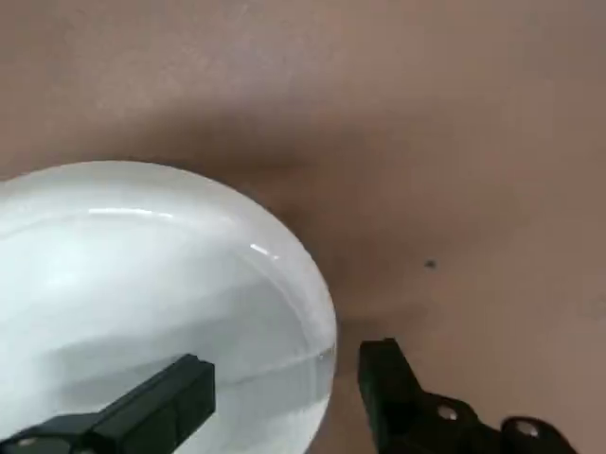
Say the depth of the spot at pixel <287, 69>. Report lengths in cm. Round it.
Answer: 14 centimeters
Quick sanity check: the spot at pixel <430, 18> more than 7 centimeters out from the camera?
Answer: yes
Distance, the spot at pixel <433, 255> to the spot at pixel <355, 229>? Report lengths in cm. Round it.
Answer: 4 centimeters
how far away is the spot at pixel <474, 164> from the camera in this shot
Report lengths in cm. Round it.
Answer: 17 centimeters
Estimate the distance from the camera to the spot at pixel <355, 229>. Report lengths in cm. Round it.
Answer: 17 centimeters
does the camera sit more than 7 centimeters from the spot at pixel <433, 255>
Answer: yes
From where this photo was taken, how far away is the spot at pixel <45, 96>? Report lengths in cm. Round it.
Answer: 13 centimeters
